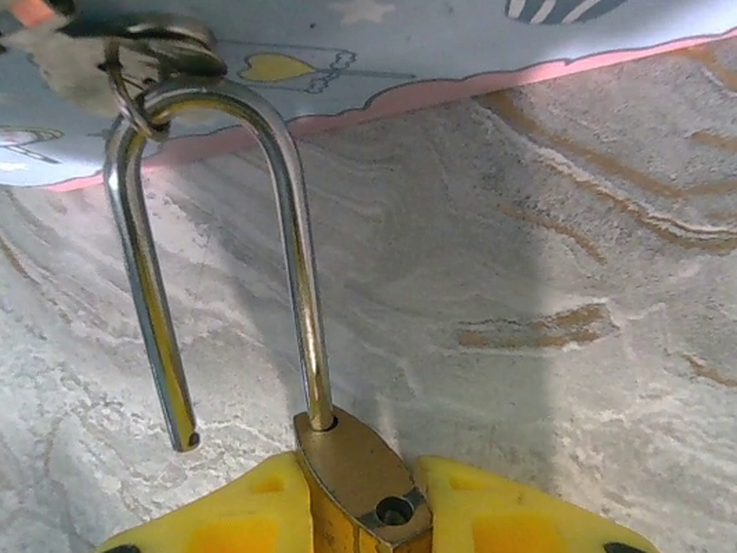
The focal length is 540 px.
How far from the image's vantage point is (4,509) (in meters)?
0.153

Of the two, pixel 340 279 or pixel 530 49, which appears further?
pixel 340 279

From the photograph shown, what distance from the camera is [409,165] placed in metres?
0.095

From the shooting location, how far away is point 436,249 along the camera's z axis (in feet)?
0.306

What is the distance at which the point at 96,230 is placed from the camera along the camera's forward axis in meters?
0.132

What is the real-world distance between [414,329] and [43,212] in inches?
4.19

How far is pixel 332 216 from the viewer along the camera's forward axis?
102mm

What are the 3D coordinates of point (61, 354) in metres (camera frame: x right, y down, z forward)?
(-0.080, 0.020, 0.139)

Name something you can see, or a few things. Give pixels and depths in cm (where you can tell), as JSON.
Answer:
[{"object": "silvery shackle", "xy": [289, 227], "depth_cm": 8.0}, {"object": "key", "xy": [163, 40]}, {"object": "padlock", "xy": [358, 503], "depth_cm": 7.5}, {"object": "marbled worktop", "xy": [585, 297], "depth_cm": 8.3}, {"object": "pastel blue tin", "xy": [476, 7], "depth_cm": 6.2}]

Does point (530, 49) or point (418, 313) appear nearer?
point (530, 49)

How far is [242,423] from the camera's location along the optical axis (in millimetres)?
113

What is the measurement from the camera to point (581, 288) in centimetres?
8.3

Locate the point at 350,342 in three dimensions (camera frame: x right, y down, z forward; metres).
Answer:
(-0.003, 0.012, 0.101)

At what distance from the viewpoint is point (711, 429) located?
0.076m

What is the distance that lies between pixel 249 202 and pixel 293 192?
0.116 feet

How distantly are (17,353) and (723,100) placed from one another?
0.557 ft

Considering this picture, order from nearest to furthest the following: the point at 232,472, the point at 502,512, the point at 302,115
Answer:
the point at 502,512 < the point at 302,115 < the point at 232,472

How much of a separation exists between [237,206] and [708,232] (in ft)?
0.276
